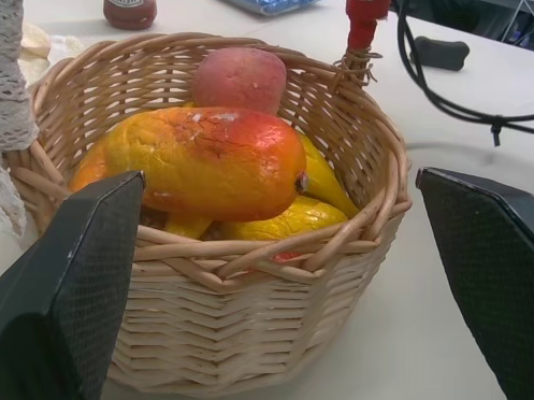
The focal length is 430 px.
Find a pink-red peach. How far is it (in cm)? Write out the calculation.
Pixel: (235, 76)
Endpoints: (195, 73), (285, 84)
Apparent size = √((285 - 195)² + (84 - 73)²) = 91 px
Physical size ≈ 5.8 cm
Depth = focal length × physical size / apparent size = 430 × 5.8 / 91 = 27.4 cm
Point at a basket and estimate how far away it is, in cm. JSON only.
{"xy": [224, 318], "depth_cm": 14.8}
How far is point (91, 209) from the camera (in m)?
0.073
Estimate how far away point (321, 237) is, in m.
0.145
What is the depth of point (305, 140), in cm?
27.8
